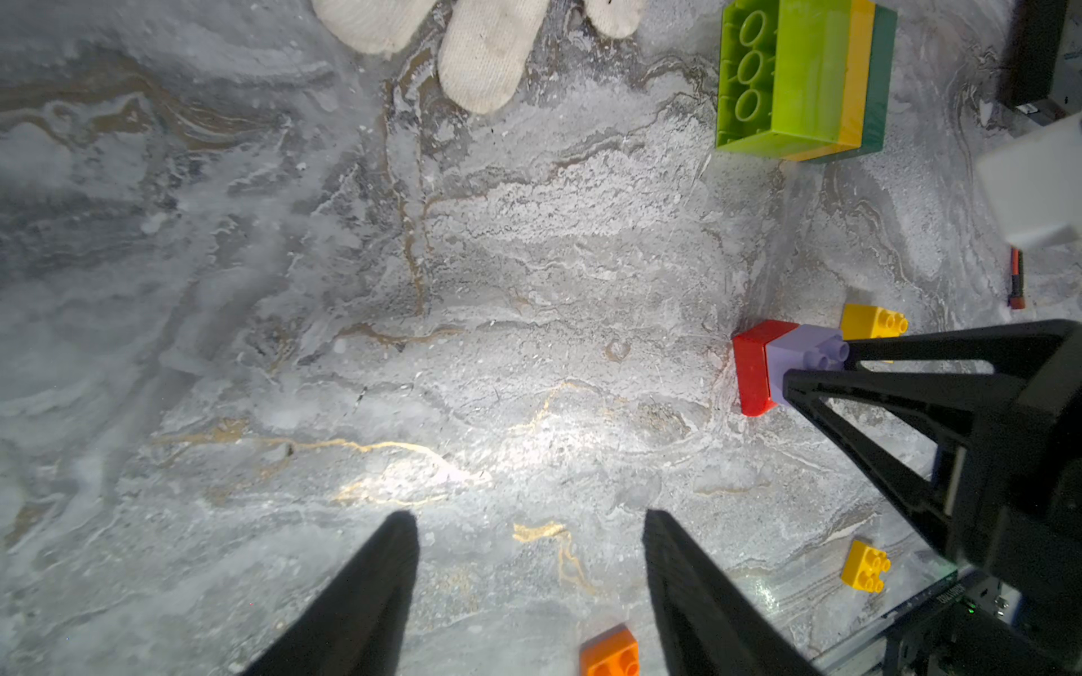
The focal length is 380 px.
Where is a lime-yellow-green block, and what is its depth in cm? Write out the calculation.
Position in the image: (783, 38)
Edge pixels: (719, 73), (845, 80)
Apparent size = √((845 − 719)² + (80 − 73)²) = 126 px
True size ≈ 5.9 cm
Depth = focal length × true size ÷ apparent size = 380 × 5.9 ÷ 126 = 17.8 cm
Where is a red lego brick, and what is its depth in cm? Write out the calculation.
Position in the image: (749, 343)
Edge pixels: (742, 412), (769, 320)
Apparent size = √((769 − 742)² + (412 − 320)²) = 96 px
True size ≈ 5.3 cm
Depth = focal length × true size ÷ apparent size = 380 × 5.3 ÷ 96 = 21.0 cm
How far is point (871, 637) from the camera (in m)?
0.326
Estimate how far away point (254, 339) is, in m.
0.130
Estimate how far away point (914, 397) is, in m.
0.167
